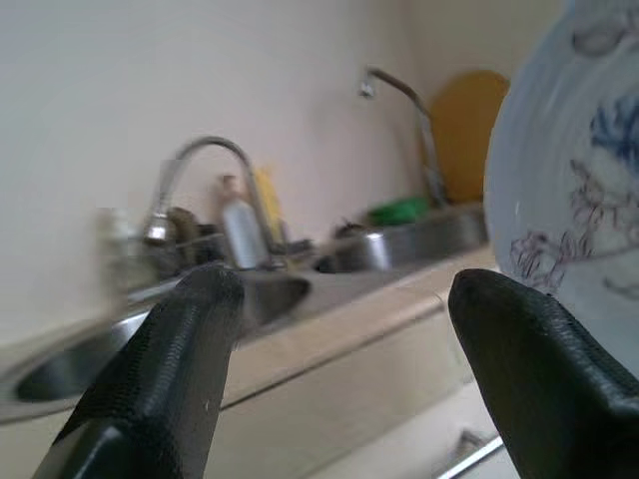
- I'd like the distance from the camera to point (487,218). (in centimeters) Just the number.
= 23
- Where along the depth axis is point (200,95), counting from the camera? (in centimeters) Just the number.
= 82
- nearer the camera? point (571,25) or point (266,186)
= point (571,25)
- What's the z-distance of point (130,52) from the camera? (in centimeters) Just the number.
= 79
- Please tell me the depth of point (450,355) as seen from the camera. (in centimeters) Just the number.
= 33
- How far into the scene is point (328,17), counting from the camera? (in centimeters) Just the number.
= 89
- How far would I have to move to get from point (571,25) to point (130,52) in a straight line? (in centimeters) Just the number.
= 82
